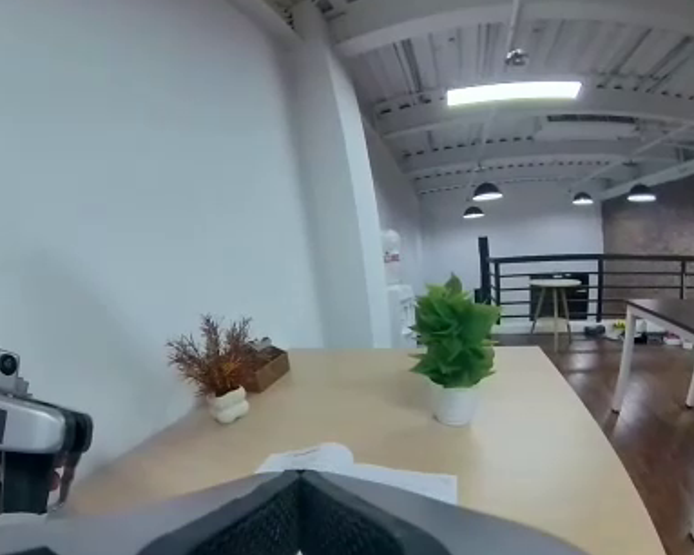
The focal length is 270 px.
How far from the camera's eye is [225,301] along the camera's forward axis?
2.889 ft

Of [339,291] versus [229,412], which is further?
[339,291]

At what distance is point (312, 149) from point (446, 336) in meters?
1.475

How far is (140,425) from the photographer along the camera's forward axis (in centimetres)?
50.1

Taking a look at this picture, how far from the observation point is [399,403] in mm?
607

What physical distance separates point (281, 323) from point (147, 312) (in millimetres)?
640

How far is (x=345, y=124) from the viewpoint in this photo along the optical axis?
1637 mm

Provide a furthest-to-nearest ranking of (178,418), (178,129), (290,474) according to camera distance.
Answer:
(178,129), (178,418), (290,474)

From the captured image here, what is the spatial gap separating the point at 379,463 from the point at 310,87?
1920 millimetres

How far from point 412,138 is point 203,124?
13.865ft

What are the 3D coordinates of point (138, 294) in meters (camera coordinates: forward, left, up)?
(0.583, 0.529, -0.023)

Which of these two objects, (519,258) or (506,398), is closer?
(506,398)

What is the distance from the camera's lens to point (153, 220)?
658 millimetres

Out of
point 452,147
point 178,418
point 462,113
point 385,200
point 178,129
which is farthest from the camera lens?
point 452,147

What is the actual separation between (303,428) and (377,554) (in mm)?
557

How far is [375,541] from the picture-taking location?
54 mm

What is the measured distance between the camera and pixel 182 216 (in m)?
0.756

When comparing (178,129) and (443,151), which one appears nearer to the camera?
(178,129)

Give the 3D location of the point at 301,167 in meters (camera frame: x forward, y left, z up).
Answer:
(1.583, 0.250, 0.648)

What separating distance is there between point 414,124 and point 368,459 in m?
3.930

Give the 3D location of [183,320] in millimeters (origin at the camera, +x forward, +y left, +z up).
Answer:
(703, 473, -110)

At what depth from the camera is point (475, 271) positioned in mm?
5437

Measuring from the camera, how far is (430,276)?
575.5cm
